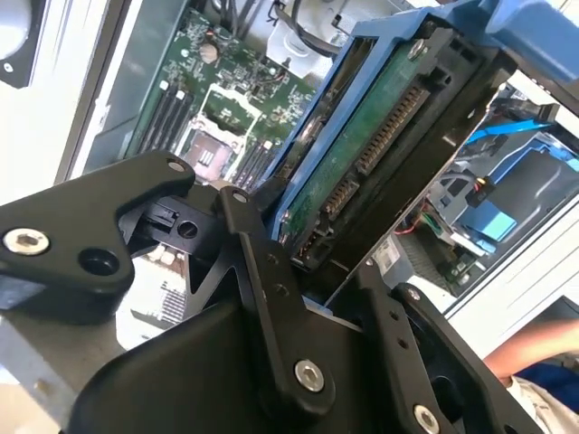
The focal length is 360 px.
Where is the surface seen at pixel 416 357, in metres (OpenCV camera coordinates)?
(0.030, 0.032, 0.083)

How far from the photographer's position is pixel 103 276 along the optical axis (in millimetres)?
70

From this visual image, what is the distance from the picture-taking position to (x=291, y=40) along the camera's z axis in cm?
32.1

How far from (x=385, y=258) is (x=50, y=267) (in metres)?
0.404

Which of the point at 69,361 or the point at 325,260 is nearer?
the point at 69,361

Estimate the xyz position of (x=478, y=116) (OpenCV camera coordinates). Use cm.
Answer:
(4.6, -2.5, 8.6)

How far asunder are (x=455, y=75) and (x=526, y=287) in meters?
0.638

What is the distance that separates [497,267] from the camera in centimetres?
36.2

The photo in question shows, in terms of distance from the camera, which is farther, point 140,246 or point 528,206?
point 528,206

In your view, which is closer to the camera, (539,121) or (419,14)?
(419,14)

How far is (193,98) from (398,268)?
0.310 meters

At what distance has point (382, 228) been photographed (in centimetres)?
9.9

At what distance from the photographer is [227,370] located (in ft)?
0.213

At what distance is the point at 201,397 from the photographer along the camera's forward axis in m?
0.058

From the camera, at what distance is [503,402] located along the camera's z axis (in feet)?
0.280

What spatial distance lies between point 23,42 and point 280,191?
46.1 cm

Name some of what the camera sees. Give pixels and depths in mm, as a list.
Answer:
- disk (381, 153): 93 mm

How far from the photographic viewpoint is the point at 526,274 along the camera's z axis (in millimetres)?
578
